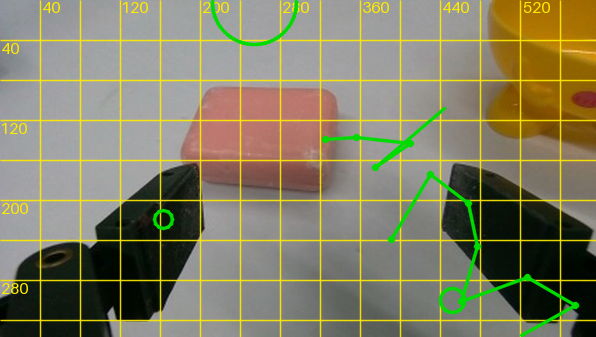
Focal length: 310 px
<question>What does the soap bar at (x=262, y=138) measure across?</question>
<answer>about 54 millimetres</answer>
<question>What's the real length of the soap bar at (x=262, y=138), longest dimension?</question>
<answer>about 76 millimetres</answer>
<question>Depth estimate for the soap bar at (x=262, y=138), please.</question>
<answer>about 149 millimetres</answer>
